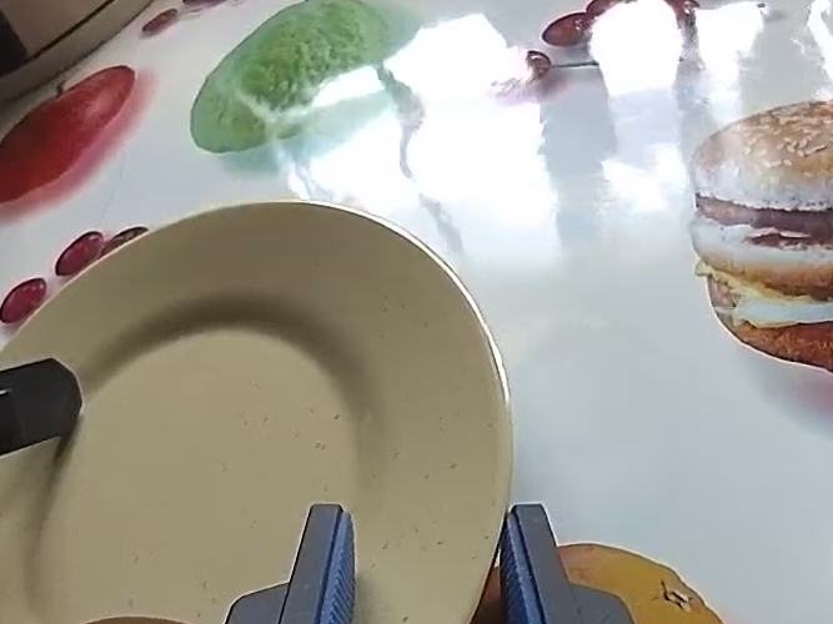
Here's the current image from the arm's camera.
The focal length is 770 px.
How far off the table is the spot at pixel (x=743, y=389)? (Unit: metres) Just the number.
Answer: 0.000
